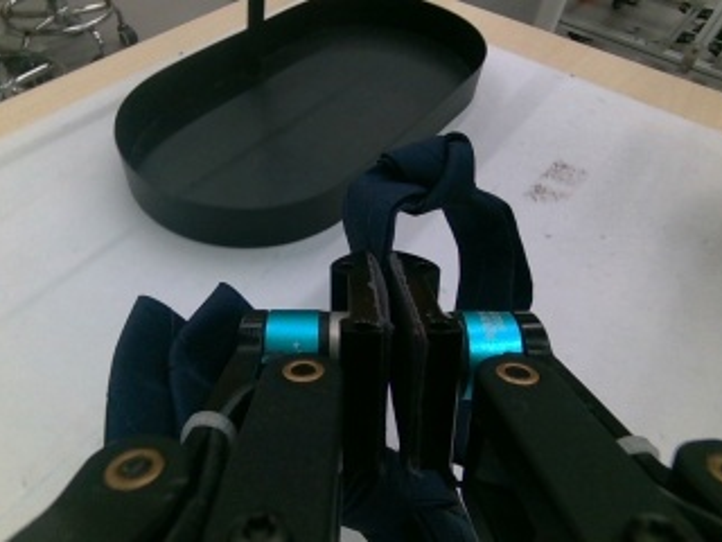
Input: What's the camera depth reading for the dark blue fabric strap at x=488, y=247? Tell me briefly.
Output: 138 mm.
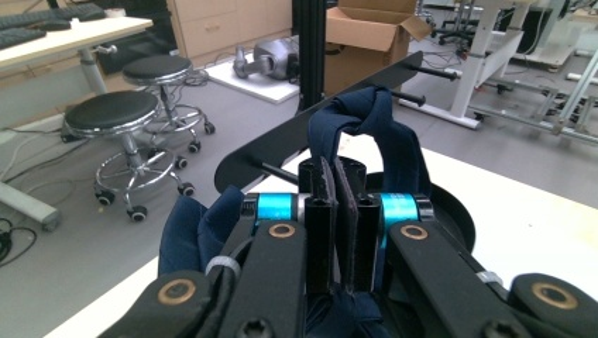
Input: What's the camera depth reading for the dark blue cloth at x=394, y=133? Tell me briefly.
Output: 129 mm.
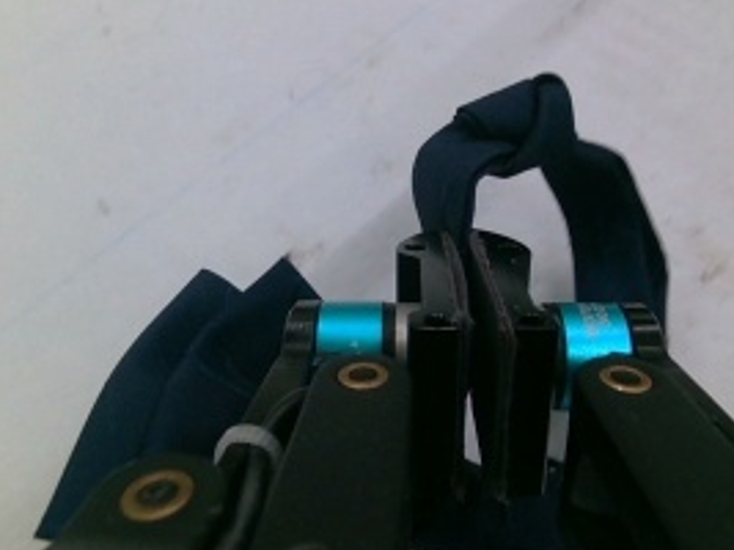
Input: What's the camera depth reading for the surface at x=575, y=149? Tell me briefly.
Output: 118 mm.
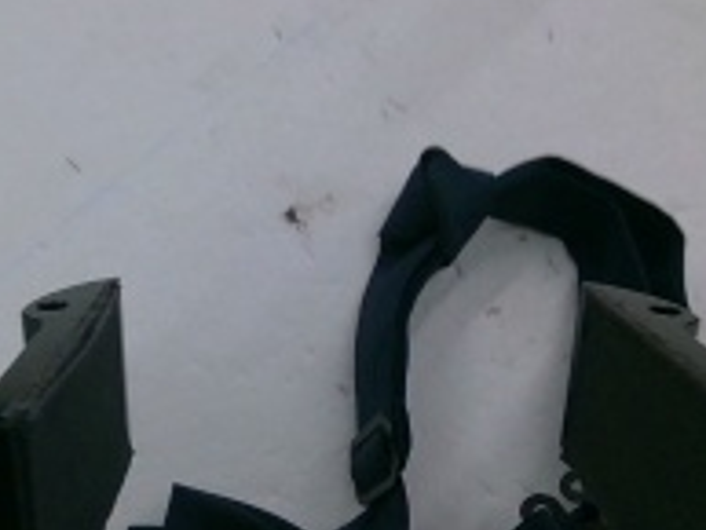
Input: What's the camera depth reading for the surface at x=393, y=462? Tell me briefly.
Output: 149 mm.
